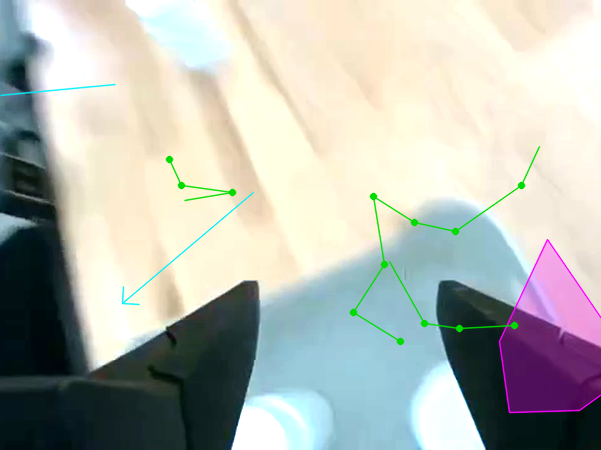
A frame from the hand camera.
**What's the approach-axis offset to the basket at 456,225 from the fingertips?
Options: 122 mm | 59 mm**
122 mm

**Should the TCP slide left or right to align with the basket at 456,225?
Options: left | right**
right

